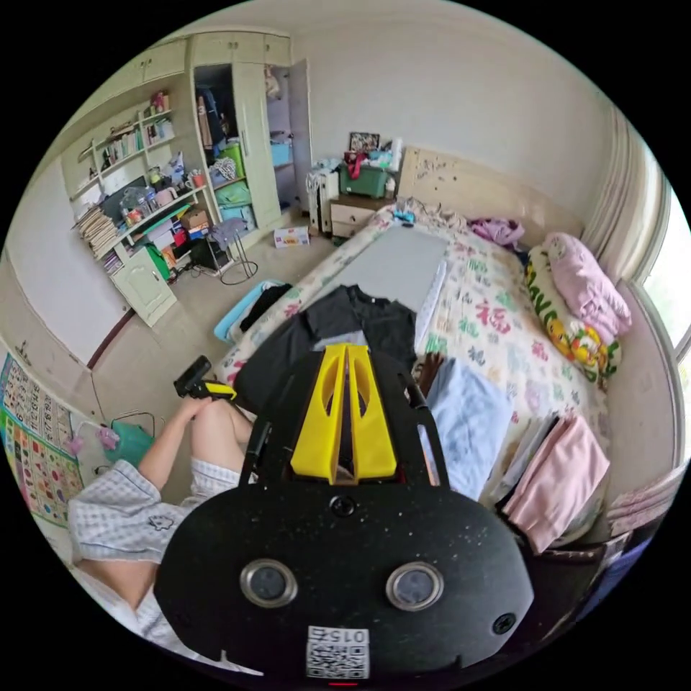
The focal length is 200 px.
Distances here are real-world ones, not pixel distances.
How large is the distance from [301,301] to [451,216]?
1.582m

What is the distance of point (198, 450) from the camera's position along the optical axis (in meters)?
0.459

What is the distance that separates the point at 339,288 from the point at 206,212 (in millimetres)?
1854

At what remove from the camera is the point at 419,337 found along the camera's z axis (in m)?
0.742

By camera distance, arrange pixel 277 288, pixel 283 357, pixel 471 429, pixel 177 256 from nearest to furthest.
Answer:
pixel 471 429, pixel 283 357, pixel 277 288, pixel 177 256

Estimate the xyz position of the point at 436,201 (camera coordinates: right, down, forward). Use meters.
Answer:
(0.935, -1.464, 1.569)

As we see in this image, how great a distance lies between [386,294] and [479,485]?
2.609 feet

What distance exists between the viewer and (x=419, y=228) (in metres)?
1.362

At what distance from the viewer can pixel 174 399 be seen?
109.8 cm

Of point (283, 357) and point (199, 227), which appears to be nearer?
point (283, 357)

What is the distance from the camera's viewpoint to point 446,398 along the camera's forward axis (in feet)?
1.700

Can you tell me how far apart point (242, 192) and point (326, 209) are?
96.6cm

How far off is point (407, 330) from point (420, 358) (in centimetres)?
11.7

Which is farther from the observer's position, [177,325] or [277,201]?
[277,201]

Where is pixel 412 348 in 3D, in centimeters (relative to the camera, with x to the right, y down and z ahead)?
(24.9, -0.3, 69.7)

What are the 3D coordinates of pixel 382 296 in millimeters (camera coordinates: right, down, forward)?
(179, -234, 874)

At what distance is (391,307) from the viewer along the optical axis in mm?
805

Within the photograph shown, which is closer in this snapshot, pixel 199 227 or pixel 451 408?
pixel 451 408

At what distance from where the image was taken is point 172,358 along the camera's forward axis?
127.2 centimetres

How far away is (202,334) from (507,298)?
211.1cm

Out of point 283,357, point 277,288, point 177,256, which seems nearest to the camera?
point 283,357

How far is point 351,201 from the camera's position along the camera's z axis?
1.682 m

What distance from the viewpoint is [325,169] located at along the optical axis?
152.3cm
